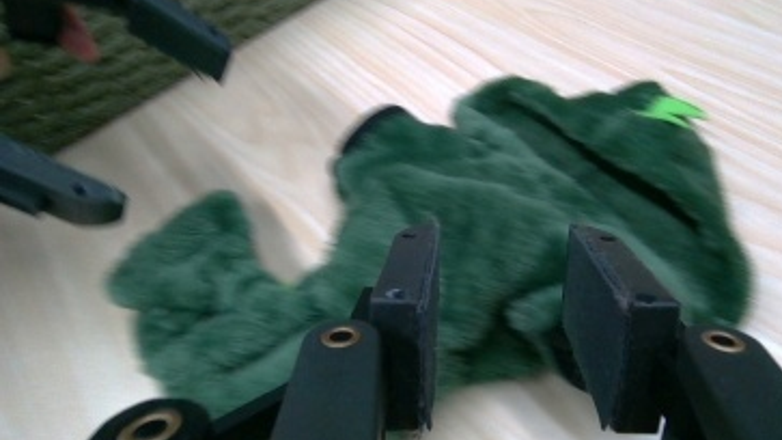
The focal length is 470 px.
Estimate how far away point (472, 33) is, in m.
0.293
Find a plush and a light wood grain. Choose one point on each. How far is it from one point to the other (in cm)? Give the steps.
Plush: at (543, 162), depth ≈ 19.3 cm
Light wood grain: at (423, 31), depth ≈ 30.1 cm
Difference in the image plane ≈ 11.5 cm
Depth difference = 30.1 - 19.3 = 10.8 cm
Total distance = sqrt(difference in the image plane^2 + depth difference^2) = sqrt(11.5^2 + 10.8^2) = 15.8 cm
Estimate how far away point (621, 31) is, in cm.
27.4
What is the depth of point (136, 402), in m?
0.197
